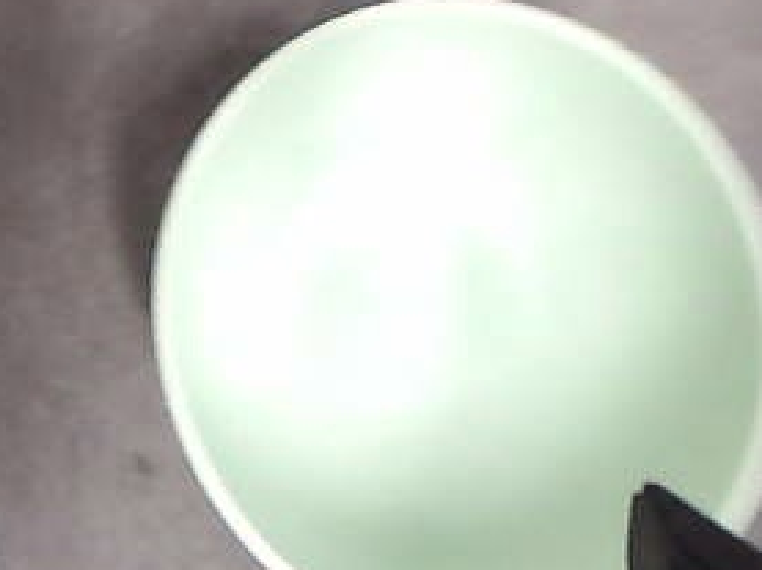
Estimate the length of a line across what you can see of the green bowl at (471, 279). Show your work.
Actual size ≈ 13.7 cm
Opposite edges: (241, 537), (698, 111)
Size in the image = √((698 − 241)² + (537 − 111)²) = 625 px
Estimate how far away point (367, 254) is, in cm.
30.4
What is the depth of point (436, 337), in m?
0.30
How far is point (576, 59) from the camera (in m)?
0.28
